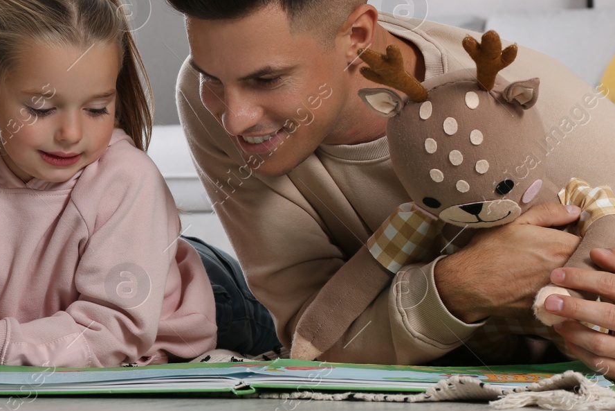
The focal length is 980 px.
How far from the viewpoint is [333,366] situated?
115 cm

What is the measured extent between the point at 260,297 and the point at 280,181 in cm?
19

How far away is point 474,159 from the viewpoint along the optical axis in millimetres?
1031

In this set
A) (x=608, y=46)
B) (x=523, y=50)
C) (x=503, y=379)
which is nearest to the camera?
(x=503, y=379)

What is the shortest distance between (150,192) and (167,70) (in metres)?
1.79

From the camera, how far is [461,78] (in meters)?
1.08

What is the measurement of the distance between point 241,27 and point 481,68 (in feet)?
0.94

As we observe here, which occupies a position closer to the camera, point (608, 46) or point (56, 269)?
point (56, 269)

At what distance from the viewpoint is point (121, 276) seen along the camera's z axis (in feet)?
4.26

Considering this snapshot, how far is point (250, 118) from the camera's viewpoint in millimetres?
1152

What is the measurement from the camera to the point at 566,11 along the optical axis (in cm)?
298

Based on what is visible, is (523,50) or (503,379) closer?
(503,379)

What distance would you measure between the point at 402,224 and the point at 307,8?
0.28m

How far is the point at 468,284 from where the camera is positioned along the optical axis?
109 cm

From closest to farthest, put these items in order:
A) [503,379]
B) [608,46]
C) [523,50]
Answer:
[503,379]
[523,50]
[608,46]

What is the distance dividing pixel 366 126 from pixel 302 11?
0.65 feet

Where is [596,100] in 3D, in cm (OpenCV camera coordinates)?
(36, -13, 123)

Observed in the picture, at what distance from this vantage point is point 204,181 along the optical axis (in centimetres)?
147

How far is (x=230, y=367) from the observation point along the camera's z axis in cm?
111

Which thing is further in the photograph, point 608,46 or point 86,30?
point 608,46

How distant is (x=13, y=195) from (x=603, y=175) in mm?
789

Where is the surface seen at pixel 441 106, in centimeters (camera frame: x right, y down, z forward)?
(14, -11, 105)

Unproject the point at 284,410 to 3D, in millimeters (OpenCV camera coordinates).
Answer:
(-22, 196, 955)
